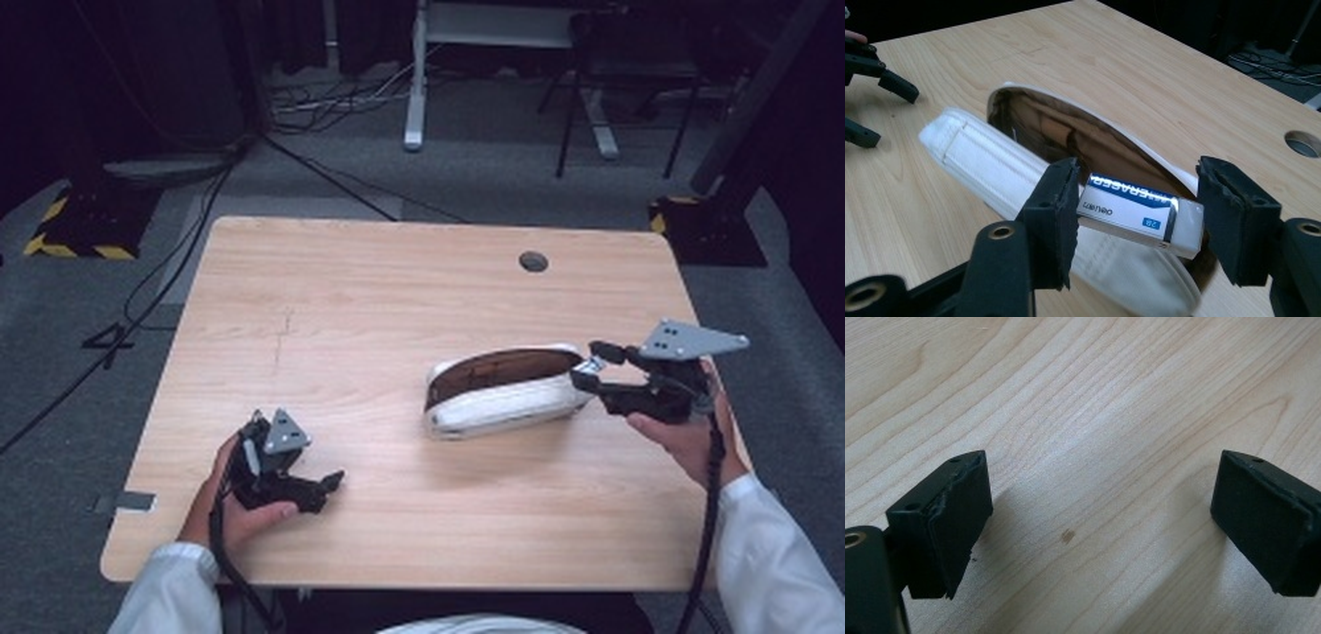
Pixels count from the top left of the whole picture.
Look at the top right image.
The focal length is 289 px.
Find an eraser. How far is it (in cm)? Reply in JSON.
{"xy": [1136, 213], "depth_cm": 8.9}
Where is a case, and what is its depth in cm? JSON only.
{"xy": [1000, 164], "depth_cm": 16.4}
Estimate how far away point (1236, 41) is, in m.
1.804
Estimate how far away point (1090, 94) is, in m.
0.397
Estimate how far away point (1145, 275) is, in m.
0.134
